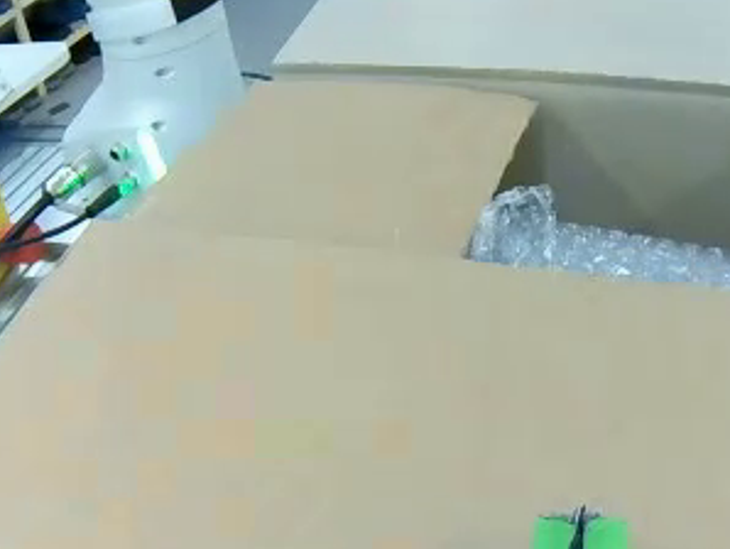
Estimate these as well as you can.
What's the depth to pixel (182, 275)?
Roughly 24.3 centimetres
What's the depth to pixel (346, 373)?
Roughly 20.3 centimetres
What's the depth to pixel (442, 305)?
Roughly 21.5 centimetres
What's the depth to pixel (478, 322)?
Roughly 20.8 centimetres
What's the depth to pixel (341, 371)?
Roughly 20.4 centimetres
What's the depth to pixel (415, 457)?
Roughly 18.1 centimetres
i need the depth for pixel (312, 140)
Roughly 32.1 centimetres
